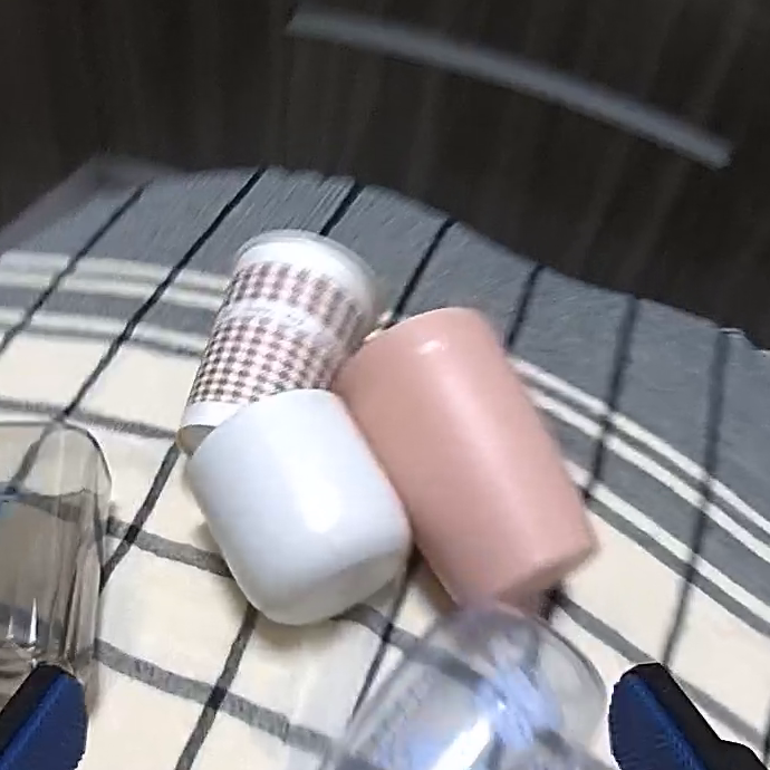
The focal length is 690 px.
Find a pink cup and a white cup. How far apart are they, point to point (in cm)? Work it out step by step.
Pink cup: pixel (443, 412), depth ≈ 24.4 cm
White cup: pixel (300, 507), depth ≈ 22.5 cm
Gap in the image plane ≈ 6.0 cm
Depth gap = 24.4 - 22.5 = 1.9 cm
Total distance = √(gap in the image plane² + depth gap²) = √(6.0² + 1.9²) = 6.3 cm
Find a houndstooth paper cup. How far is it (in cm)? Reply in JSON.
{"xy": [300, 300], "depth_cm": 27.3}
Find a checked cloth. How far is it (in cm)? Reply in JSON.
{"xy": [759, 558], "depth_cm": 29.3}
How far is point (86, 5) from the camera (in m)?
0.855
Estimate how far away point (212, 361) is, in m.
0.270
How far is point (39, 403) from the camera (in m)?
0.311
